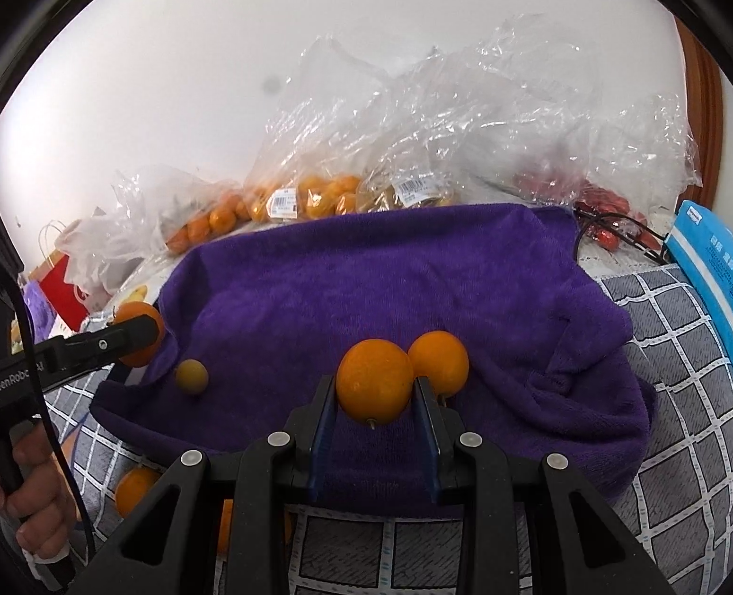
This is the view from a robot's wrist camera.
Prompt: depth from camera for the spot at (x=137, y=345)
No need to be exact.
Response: Around 13 centimetres.

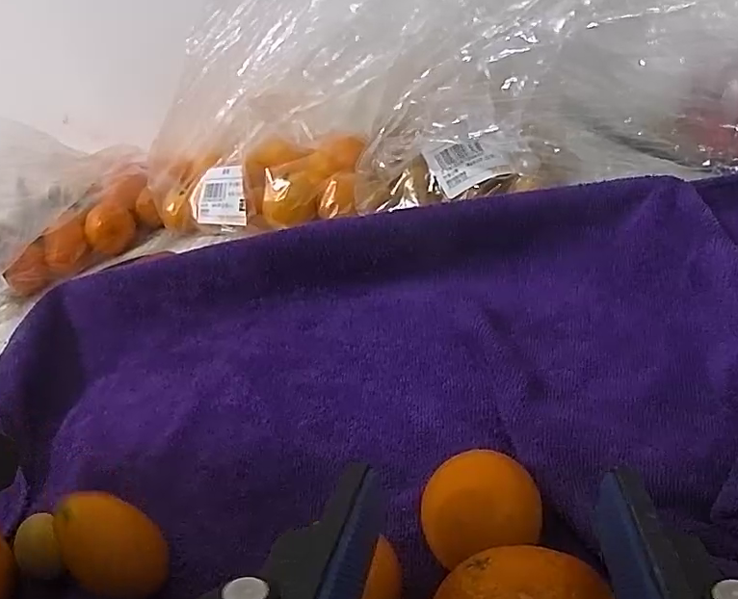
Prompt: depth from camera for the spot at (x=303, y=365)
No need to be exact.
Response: Around 24 centimetres.

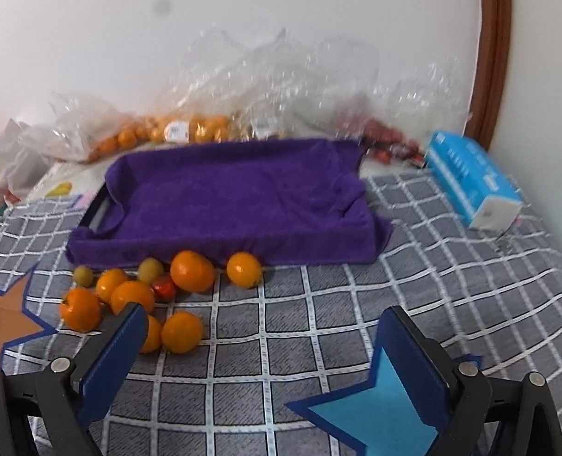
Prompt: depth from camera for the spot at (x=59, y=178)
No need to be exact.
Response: Around 42 centimetres.

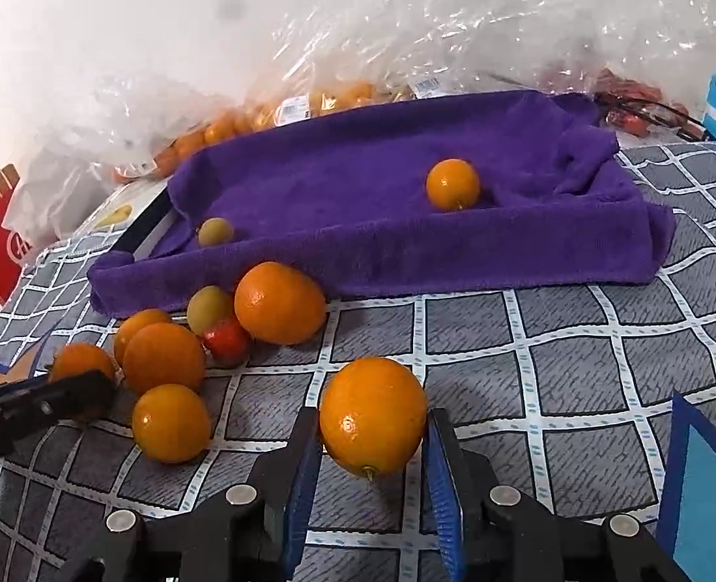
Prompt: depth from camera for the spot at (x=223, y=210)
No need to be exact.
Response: Around 31 centimetres.

